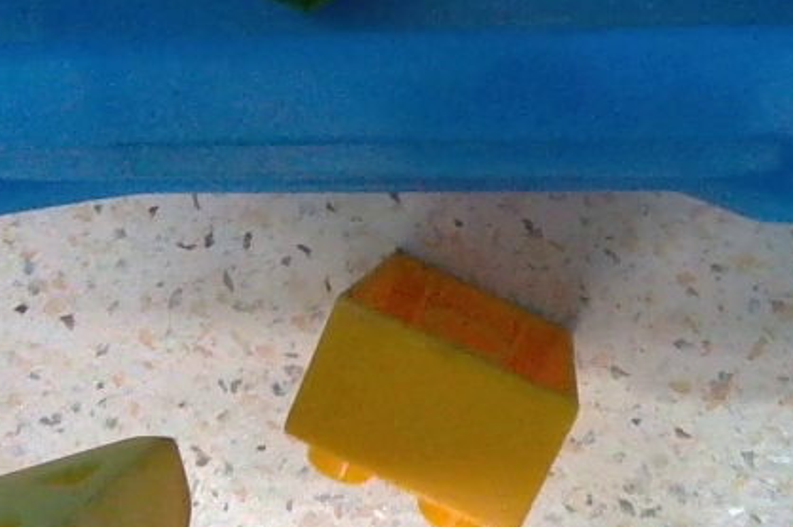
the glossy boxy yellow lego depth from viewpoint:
3.5in
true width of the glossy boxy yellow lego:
1.2in
